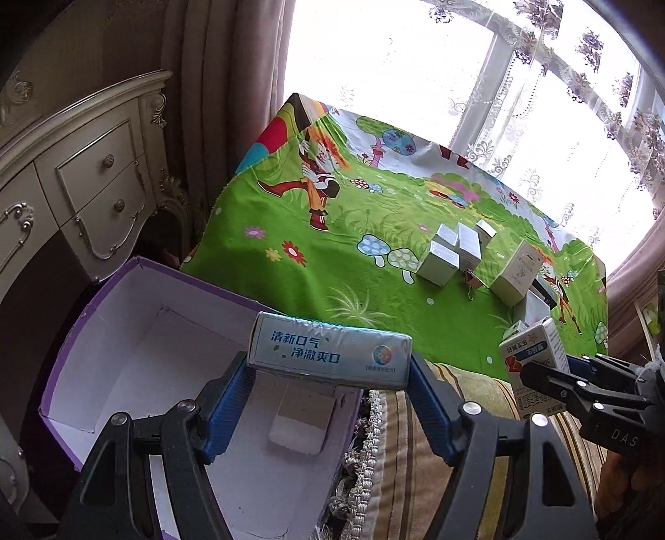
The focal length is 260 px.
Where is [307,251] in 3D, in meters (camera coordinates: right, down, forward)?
(-0.025, -0.044, 0.312)

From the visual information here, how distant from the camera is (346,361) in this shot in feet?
0.340

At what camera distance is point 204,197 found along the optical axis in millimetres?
643

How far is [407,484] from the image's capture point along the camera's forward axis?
4.68 inches

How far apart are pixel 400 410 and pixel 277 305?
0.503 ft

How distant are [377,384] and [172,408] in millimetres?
81

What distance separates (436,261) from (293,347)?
257 mm

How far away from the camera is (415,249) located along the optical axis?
0.362 meters

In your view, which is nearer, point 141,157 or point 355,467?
point 355,467

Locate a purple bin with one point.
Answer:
[104, 299]

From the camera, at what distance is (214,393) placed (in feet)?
0.266

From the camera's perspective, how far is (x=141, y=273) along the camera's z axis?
26.7cm

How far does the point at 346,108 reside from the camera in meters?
0.618

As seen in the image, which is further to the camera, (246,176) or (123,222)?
(123,222)

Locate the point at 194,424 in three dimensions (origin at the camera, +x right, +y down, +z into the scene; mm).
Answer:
(-44, 45, 67)

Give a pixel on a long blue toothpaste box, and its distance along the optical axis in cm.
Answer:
[328,353], 10.4 cm

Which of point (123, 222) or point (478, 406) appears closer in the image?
point (478, 406)

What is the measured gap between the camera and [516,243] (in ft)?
1.615

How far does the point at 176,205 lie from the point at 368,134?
56.1 centimetres
